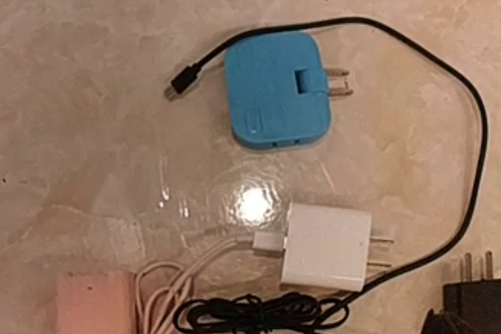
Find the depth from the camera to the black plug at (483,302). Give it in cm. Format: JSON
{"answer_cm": 23.5}
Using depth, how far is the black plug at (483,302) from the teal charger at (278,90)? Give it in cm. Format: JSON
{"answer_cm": 16.2}
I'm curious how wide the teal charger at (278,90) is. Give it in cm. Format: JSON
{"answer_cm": 5.8}
